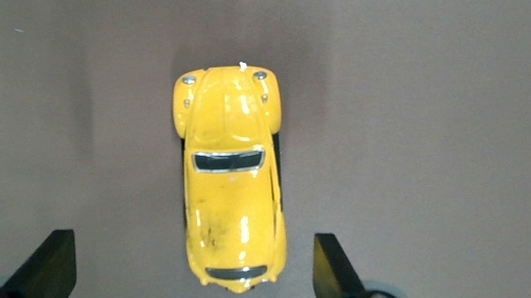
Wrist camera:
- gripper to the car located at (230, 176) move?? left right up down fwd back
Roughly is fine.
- It needs 1 inch to the right, 1 inch up and 0 inches back.
